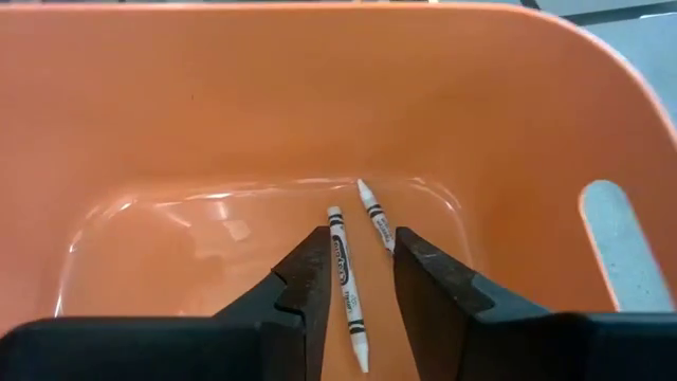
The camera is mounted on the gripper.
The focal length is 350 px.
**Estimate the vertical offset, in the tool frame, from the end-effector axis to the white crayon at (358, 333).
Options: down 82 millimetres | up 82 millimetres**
down 82 millimetres

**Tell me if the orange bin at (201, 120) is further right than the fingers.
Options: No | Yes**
No

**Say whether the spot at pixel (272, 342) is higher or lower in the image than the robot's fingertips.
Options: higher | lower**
lower

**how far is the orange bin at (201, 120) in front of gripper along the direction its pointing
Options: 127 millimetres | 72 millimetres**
72 millimetres

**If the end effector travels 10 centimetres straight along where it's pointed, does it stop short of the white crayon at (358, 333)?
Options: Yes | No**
No

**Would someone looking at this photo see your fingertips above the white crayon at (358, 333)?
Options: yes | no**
yes

